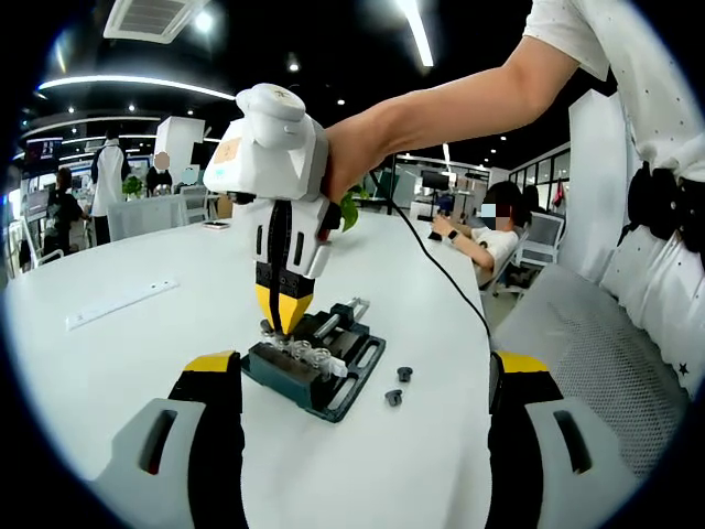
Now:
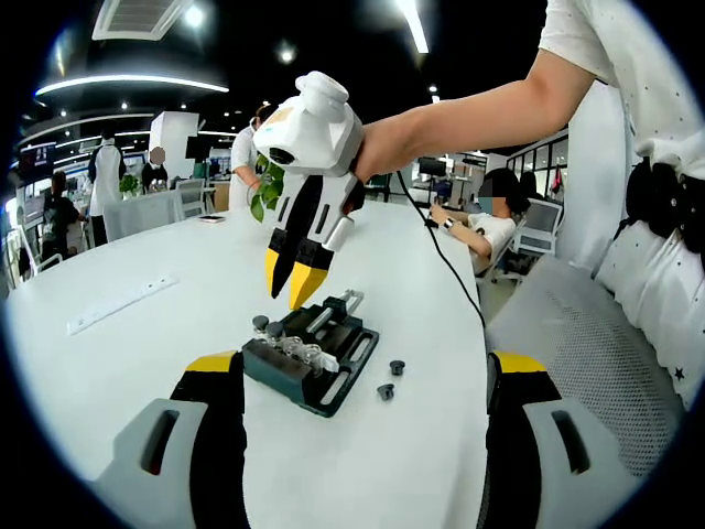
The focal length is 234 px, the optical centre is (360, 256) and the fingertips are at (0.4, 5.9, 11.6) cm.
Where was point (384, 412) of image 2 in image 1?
[391, 417]
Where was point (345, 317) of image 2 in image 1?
[352, 324]
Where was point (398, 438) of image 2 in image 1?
[405, 442]
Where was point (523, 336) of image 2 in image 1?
[526, 342]
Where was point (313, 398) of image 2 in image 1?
[320, 403]
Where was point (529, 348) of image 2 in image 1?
[531, 350]
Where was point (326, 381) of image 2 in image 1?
[334, 387]
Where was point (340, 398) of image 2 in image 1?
[348, 403]
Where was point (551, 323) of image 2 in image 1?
[554, 335]
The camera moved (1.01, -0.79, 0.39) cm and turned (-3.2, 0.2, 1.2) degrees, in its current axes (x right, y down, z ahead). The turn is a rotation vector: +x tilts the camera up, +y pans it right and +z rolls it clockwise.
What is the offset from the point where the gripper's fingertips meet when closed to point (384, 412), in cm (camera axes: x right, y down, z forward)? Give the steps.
In image 1: (391, 417)
Lens distortion: too large to triangulate
Estimated depth ≈ 20.4 cm
Right of the camera ≈ 2.5 cm
Down from the camera ≈ 16.3 cm
Offset = (right, down, depth) − fingertips = (2.5, 16.3, 20.4) − (0.4, 5.9, 11.6) = (2.1, 10.4, 8.8) cm
Between the fingers? no
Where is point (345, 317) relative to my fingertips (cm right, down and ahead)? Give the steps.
In image 1: (352, 324)
Lens distortion: small
Without the rotation = (352, 324) rotated by (3.2, -0.2, -1.2) degrees = (353, 310)
Shift in x = 353 − 345 = 8 px, too small to triangulate
Estimated depth ≈ 32.1 cm
Right of the camera ≈ -2.1 cm
Down from the camera ≈ 8.6 cm
Offset = (right, down, depth) − fingertips = (-2.1, 8.6, 32.1) − (0.4, 5.9, 11.6) = (-2.5, 2.7, 20.5) cm
Between the fingers? no
